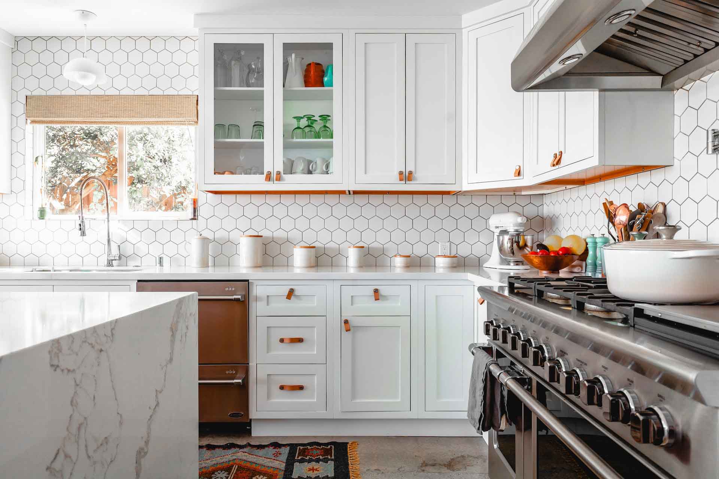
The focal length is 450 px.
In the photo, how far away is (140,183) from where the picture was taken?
310 cm

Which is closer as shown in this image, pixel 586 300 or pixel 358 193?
pixel 586 300

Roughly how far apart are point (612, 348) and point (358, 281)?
167 centimetres

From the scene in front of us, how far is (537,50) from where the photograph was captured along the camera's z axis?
1307 mm

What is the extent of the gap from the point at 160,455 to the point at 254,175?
1.85m

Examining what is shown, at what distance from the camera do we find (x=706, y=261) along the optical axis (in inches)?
35.2

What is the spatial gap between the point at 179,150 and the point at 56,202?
90 cm

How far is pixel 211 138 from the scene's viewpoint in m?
2.71

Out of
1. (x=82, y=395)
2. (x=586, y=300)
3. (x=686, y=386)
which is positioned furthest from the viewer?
(x=586, y=300)

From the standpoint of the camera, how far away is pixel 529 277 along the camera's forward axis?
190 cm

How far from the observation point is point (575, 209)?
2.55 m

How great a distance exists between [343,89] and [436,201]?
3.07 ft

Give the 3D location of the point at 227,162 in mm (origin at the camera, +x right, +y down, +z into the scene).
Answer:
(-789, -459, 2727)

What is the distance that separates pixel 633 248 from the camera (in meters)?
1.00

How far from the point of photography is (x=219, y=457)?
2225 mm

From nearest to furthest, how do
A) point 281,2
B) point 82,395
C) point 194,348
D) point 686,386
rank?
point 686,386
point 82,395
point 194,348
point 281,2

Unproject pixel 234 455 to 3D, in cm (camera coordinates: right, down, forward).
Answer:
(-62, 107, 225)

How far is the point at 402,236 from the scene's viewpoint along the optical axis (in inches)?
119

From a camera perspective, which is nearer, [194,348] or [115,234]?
[194,348]

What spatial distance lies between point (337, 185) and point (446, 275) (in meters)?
0.83

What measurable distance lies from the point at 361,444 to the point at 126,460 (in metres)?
1.65

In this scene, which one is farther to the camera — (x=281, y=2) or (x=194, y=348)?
(x=281, y=2)

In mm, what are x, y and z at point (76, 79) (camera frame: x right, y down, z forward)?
(-1536, -871, 2469)
